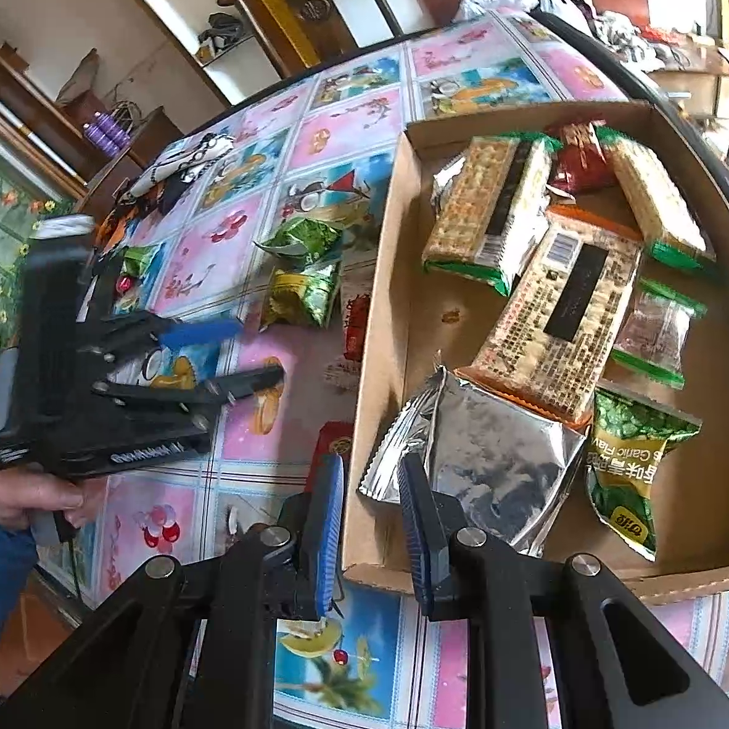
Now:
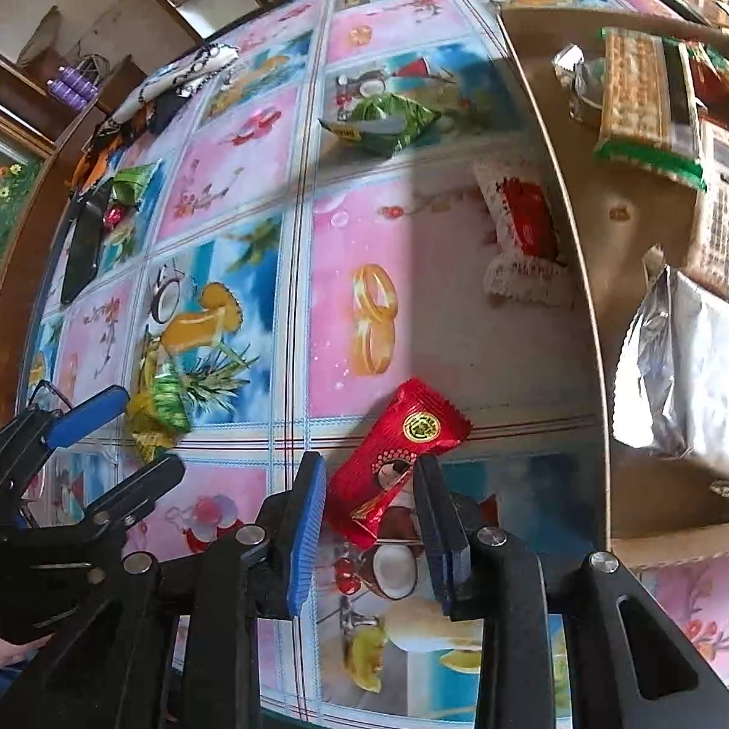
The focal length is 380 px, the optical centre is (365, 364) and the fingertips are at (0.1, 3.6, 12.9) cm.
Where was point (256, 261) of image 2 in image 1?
[210, 344]
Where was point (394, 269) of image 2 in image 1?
[286, 361]
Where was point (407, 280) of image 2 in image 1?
[292, 369]
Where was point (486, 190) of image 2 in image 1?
[343, 306]
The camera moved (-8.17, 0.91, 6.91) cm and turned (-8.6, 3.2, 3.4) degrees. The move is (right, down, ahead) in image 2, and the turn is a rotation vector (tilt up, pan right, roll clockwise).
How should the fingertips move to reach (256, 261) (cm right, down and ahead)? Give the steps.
Same point in image 1: (210, 344)
Lens distortion: too large to triangulate
Estimated depth: about 20.9 cm
Right of the camera: about -6.3 cm
Down from the camera: about -6.0 cm
Offset = (right, down, depth) - fingertips = (-6.3, -6.0, 20.9) - (0.1, 3.6, 12.9) = (-6.4, -9.6, 8.0) cm
Between the fingers? no
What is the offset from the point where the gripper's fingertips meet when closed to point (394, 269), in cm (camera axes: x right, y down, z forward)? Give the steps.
Same point in image 1: (286, 361)
Lens distortion: small
Without the rotation = (286, 361) rotated by (8.6, -3.2, -3.4) degrees = (261, 309)
Disparity in x = 261 - 394 = -133 px
Pixels from centre = 261 - 365 = -104 px
Depth = (focal length * move right - pixels from centre * move ahead) / disparity = (380 * (-8.17) - (-104) * 6.91) / (-133) = (-3104.6 - (-718.64)) / (-133) = -2385.96 / (-133) = 17.9 cm
Right of the camera = (x - centre x) * depth / focal length = (394 - 365) * 17.9 / 380 = 1.4 cm
Down from the camera = (y - centre y) * depth / focal length = (269 - 364) * 17.9 / 380 = -4.5 cm
Offset = (right, down, depth) - fingertips = (1.4, -4.5, 17.9) - (0.1, 3.6, 12.9) = (1.3, -8.1, 5.0) cm
Between the fingers? no
